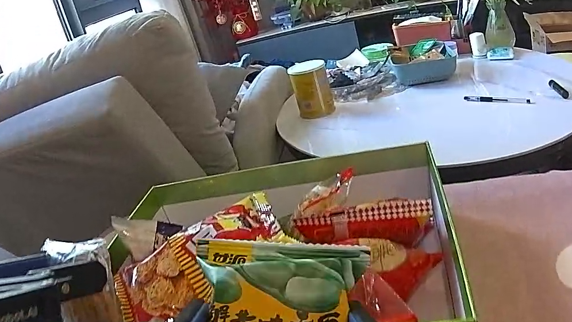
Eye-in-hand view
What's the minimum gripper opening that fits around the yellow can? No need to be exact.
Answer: 3 inches
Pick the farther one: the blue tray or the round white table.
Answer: The blue tray
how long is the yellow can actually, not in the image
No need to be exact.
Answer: 5 inches
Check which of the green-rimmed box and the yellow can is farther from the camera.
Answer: The yellow can
